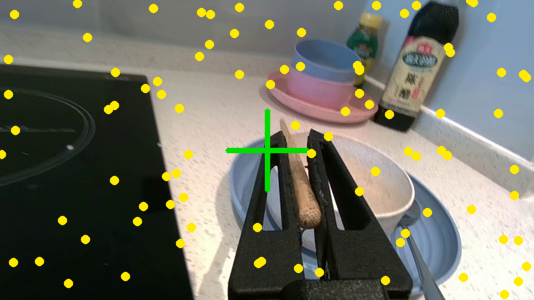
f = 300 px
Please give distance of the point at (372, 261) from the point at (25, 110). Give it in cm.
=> 38.6
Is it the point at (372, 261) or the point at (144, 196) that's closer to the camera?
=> point at (372, 261)
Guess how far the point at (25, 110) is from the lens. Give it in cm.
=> 32.3
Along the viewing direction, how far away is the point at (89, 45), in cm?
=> 49.2
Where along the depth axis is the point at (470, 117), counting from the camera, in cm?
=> 45.5
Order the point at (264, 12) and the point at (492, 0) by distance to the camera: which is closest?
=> point at (492, 0)
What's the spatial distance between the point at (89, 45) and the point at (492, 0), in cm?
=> 62.3
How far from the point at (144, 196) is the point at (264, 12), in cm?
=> 45.7
